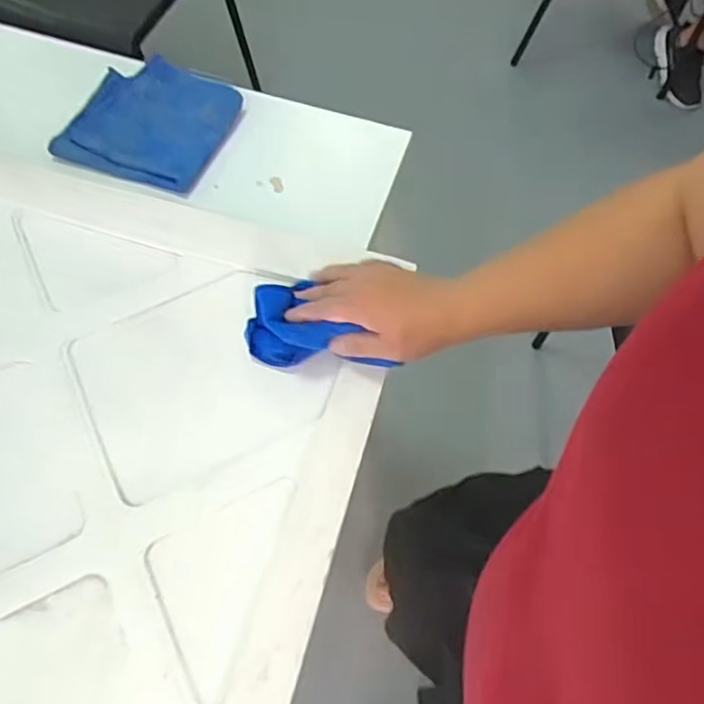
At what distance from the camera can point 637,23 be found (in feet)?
6.356

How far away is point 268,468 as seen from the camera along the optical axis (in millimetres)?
486

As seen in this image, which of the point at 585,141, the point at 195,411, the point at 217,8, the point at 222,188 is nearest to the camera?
the point at 195,411

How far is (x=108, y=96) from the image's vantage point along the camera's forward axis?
68.2 cm

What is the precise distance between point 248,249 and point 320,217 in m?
0.139

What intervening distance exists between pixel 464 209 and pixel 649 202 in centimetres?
181.8

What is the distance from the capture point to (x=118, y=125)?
2.153ft

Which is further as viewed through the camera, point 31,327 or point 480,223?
point 480,223

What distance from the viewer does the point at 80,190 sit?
0.592 metres

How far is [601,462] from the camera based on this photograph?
0.713 ft

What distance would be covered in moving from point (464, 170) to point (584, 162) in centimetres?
38.0

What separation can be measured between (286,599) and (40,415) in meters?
0.242

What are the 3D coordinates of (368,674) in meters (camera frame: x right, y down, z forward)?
(0.030, 0.586, 1.125)

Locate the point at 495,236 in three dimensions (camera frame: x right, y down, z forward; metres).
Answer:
(0.503, -0.404, 2.169)

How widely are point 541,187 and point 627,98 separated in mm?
361

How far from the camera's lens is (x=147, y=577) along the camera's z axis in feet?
1.452

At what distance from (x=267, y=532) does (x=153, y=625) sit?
9.8 centimetres

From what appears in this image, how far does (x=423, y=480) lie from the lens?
3.704ft

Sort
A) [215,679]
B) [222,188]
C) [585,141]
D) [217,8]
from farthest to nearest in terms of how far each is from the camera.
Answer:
[585,141] → [217,8] → [222,188] → [215,679]

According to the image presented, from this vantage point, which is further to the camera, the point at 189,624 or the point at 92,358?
the point at 92,358

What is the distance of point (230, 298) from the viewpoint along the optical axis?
0.550 m

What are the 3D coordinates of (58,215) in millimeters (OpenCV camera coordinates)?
(-274, -127, 578)

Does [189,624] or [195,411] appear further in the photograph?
[195,411]
